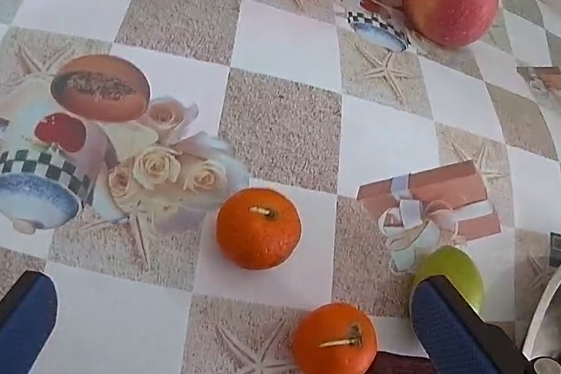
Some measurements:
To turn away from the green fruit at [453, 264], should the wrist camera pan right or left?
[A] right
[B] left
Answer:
[B]
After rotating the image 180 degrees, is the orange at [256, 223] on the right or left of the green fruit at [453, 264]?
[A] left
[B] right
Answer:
[B]
